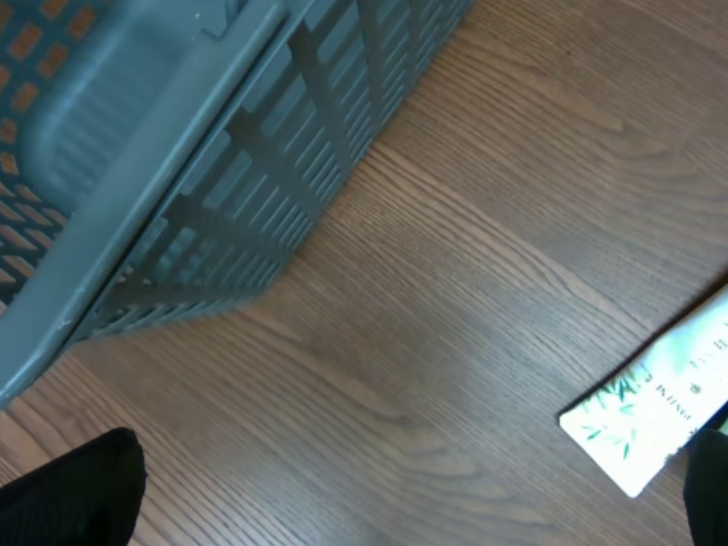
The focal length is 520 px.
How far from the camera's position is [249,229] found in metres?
0.260

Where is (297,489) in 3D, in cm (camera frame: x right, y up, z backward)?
(-5.0, -16.5, -39.6)

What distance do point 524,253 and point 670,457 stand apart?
0.177 m

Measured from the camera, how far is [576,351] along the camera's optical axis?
0.376 meters

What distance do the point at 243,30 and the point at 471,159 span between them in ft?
0.952

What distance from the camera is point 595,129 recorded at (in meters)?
0.392

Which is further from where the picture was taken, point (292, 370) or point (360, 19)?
point (292, 370)

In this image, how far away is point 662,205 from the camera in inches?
14.91

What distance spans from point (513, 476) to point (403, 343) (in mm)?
128

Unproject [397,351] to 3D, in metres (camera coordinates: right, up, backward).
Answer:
(0.026, -0.060, -0.396)

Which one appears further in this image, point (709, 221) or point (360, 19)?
point (709, 221)

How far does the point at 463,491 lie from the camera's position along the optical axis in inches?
14.87

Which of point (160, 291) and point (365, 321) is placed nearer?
point (160, 291)

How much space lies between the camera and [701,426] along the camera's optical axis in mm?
339

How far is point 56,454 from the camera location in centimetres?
42.7

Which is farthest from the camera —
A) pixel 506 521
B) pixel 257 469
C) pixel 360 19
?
pixel 257 469

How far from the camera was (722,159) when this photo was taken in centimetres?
37.6

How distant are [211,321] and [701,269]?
38.2 cm

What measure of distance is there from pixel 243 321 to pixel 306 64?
260 millimetres

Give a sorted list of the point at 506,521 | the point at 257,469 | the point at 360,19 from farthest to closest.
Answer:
1. the point at 257,469
2. the point at 506,521
3. the point at 360,19

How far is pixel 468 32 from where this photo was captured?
415mm

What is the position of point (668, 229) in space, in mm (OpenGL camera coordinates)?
(234, 34, -376)

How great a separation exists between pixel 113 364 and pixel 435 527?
0.928ft
